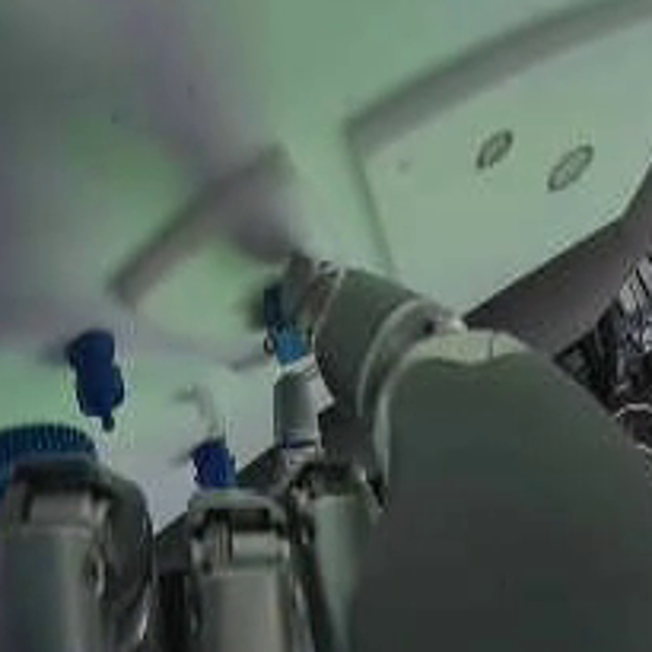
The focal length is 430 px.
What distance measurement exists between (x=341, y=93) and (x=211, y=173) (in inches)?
1.32

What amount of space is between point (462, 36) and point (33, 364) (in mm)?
134

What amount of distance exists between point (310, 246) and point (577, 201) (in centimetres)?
13.7

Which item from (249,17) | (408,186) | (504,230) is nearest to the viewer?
(249,17)

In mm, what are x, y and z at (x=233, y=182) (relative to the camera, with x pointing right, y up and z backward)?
(-23, 28, -104)

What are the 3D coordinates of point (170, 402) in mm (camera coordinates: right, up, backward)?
(-63, -22, -168)

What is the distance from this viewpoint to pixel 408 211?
13.3cm

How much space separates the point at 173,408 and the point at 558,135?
167mm

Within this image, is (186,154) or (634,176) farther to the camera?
(634,176)

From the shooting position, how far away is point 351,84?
9.9cm

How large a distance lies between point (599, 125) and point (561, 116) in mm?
28

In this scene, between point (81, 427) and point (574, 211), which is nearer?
point (81, 427)

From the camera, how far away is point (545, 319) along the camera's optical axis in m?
0.367

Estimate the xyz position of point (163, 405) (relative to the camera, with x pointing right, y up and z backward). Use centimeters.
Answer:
(-6.6, -2.3, -16.7)

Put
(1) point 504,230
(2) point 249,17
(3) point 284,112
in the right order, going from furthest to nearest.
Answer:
(1) point 504,230, (3) point 284,112, (2) point 249,17

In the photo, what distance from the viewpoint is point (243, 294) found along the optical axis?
0.129m

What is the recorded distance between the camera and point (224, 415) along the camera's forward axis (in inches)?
7.90

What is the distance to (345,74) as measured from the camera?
0.096m

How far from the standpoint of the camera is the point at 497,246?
18.6 centimetres

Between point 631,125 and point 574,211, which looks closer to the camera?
point 631,125

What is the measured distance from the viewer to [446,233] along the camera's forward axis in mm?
156

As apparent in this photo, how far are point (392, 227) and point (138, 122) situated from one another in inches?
3.17

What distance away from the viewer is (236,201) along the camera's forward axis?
104 millimetres
